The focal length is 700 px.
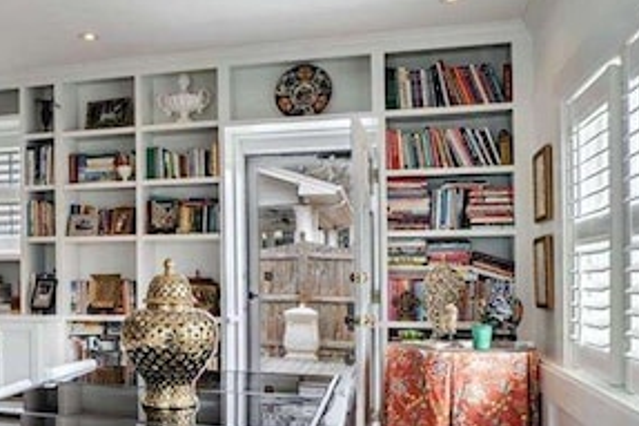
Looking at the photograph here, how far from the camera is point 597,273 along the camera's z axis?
2924mm

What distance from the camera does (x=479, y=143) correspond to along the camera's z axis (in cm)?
437

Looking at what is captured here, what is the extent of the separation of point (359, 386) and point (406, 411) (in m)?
0.29

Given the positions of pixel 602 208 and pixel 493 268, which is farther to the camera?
pixel 493 268

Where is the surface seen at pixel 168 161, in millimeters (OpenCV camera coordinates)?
(-1008, -340, 4612)

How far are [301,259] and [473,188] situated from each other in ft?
5.29

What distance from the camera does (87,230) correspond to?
4.61 metres

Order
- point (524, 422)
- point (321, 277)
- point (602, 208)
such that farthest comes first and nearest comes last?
point (321, 277) > point (524, 422) > point (602, 208)

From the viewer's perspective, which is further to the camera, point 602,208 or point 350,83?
point 350,83

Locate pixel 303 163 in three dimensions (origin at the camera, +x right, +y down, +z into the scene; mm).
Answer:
(-145, -366, 5560)

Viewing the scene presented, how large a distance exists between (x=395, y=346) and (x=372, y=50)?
174 cm

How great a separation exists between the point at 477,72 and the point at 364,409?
2.02 m

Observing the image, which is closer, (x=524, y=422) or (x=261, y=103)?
(x=524, y=422)

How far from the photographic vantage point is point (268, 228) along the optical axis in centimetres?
537

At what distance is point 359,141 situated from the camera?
3.95 m

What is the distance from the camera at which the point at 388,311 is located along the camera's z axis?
4.32m

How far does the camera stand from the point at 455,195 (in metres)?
4.37

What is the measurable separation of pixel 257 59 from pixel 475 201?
1.54 meters

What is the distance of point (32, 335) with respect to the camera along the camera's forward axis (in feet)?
14.4

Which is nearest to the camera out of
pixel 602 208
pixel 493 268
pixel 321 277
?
pixel 602 208

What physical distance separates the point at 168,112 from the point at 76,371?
238cm

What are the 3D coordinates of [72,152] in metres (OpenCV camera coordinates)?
(-1.71, -0.43, 4.71)

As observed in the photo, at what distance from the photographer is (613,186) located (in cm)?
270
